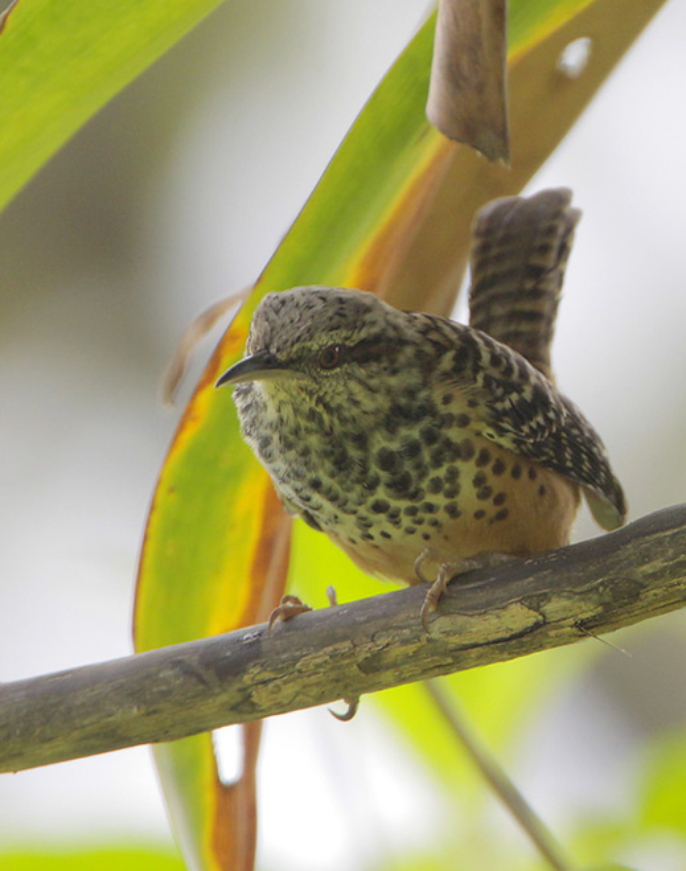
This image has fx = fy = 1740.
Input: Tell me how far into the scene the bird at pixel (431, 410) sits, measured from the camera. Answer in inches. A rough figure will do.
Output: Approximately 21 in.
